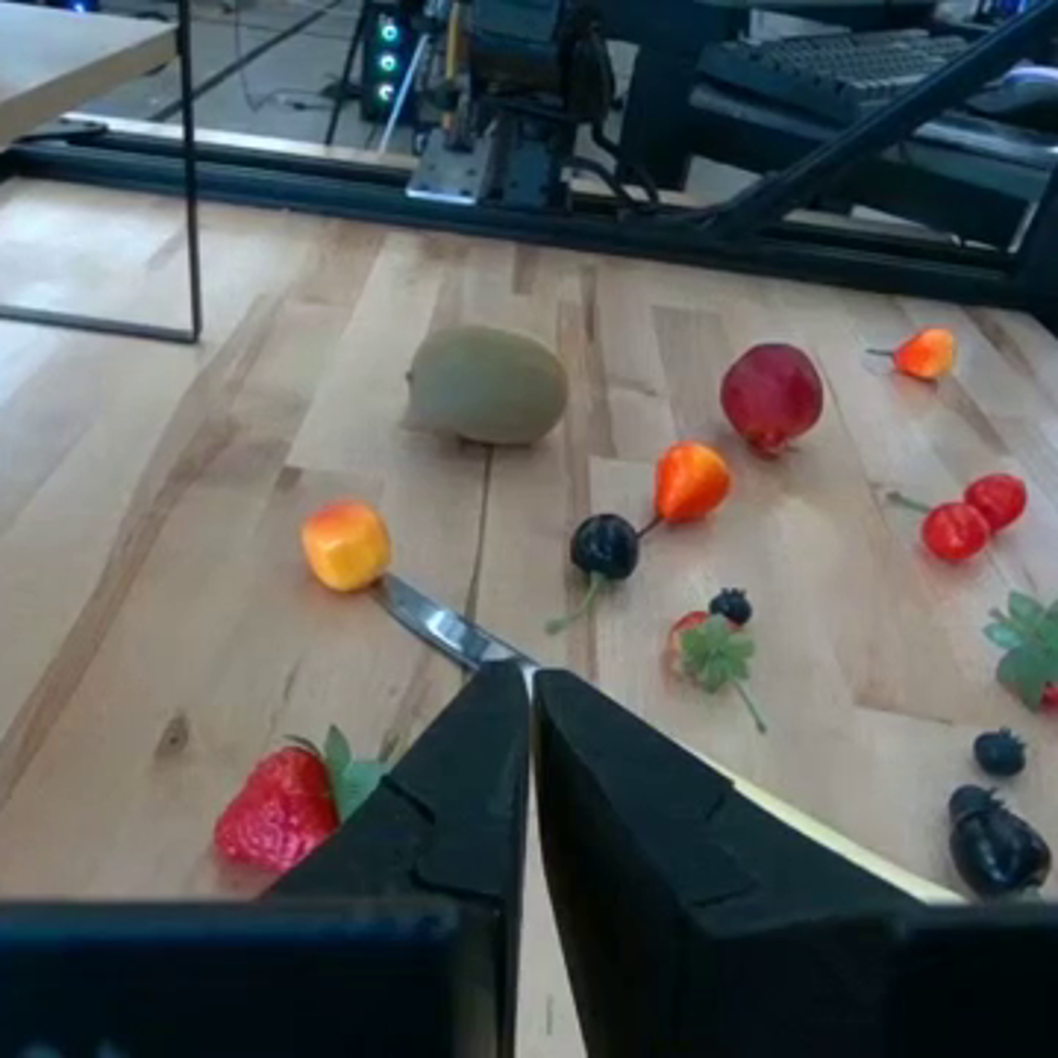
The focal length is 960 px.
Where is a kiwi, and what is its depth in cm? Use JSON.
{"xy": [483, 371], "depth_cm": 41.4}
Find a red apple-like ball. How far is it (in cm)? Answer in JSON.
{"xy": [771, 383], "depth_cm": 44.0}
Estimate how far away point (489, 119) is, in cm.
64.9
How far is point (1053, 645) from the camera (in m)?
0.322
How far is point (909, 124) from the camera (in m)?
0.653
